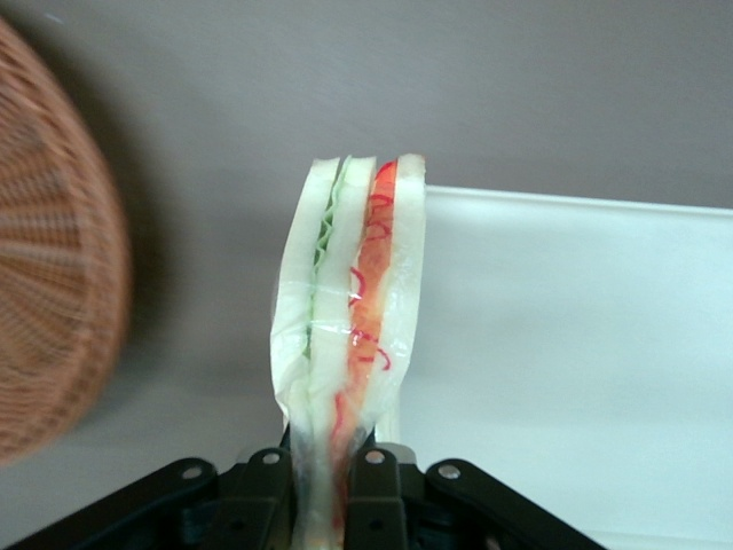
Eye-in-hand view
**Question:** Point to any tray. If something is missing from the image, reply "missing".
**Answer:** 573,344

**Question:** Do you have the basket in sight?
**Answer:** yep

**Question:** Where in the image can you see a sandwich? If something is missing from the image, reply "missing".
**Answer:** 349,332

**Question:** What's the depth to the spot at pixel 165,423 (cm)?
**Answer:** 32.0 cm

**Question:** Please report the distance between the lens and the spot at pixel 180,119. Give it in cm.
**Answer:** 26.3 cm

